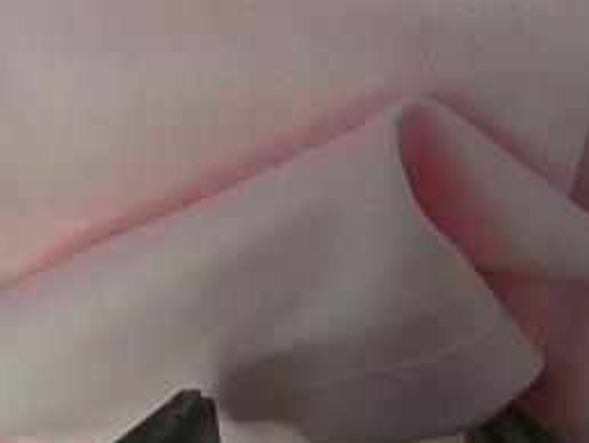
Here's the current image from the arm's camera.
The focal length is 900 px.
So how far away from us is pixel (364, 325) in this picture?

13.8 centimetres

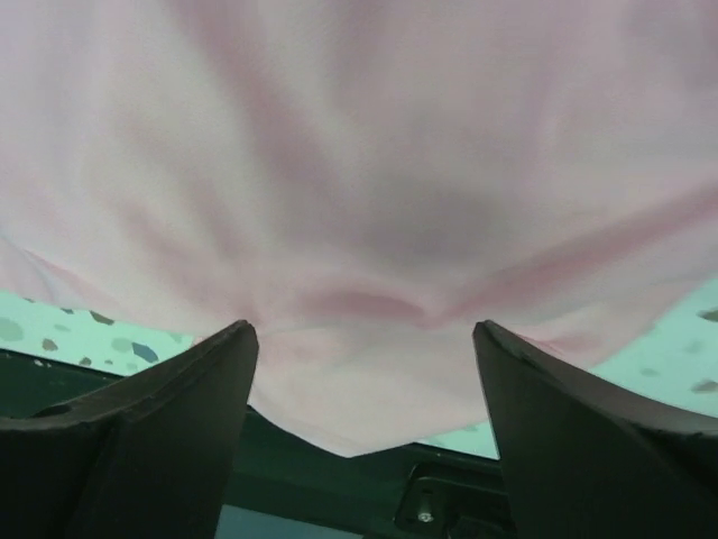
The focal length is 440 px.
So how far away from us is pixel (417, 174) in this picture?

16.5 centimetres

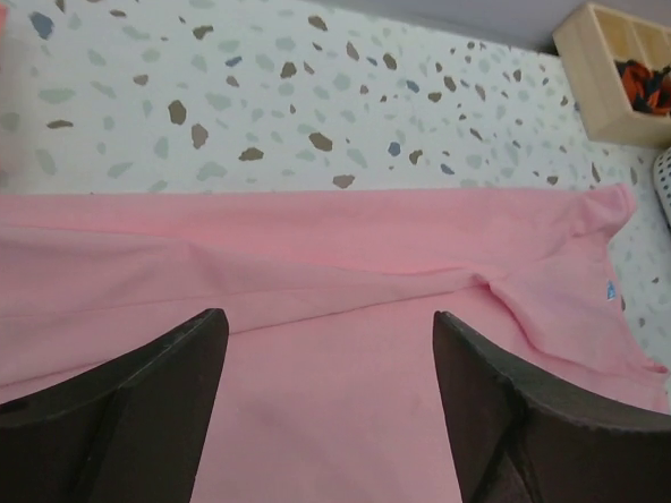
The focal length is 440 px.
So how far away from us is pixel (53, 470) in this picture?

6.4 centimetres

